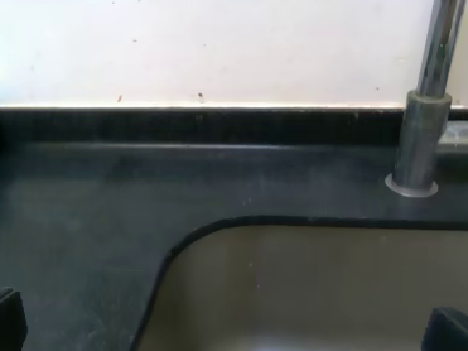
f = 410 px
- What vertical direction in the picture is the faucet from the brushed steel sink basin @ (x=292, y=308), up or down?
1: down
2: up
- 2: up
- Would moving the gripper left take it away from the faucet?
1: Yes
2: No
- 1: Yes
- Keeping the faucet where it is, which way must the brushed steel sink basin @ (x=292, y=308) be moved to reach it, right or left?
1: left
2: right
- 2: right
